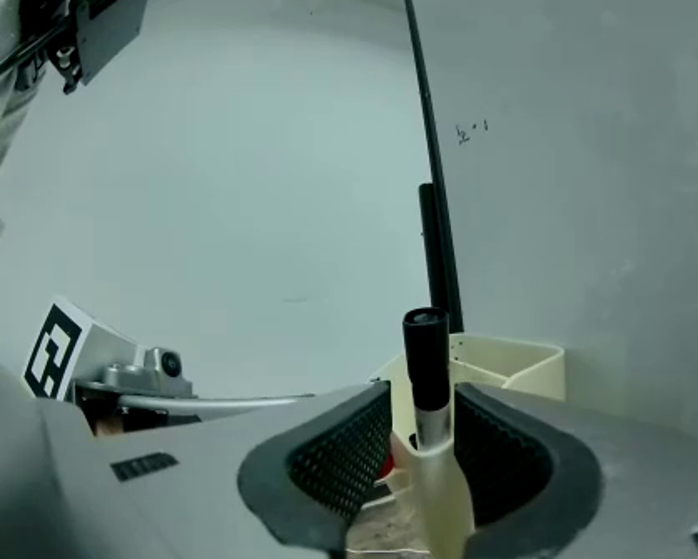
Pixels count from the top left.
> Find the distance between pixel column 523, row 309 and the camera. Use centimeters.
15.9 cm.
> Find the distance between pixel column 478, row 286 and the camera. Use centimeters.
20.8 cm.
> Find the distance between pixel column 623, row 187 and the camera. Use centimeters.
7.7 cm.
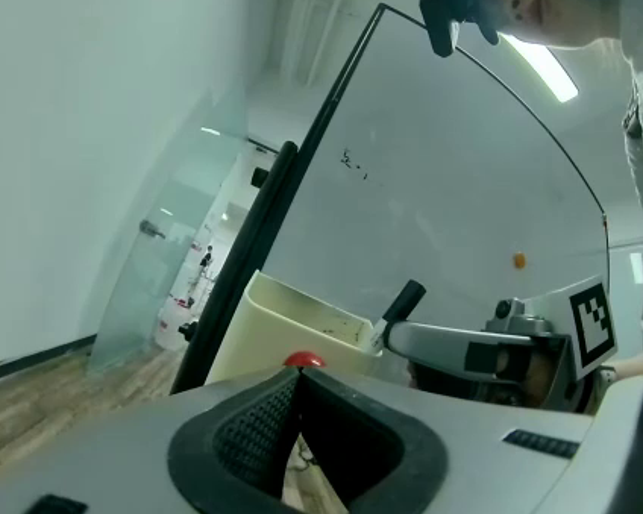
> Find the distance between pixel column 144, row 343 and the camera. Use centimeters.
171.6 cm.
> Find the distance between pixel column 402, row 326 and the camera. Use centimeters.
16.0 cm.
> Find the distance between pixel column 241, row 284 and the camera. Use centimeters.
24.9 cm.
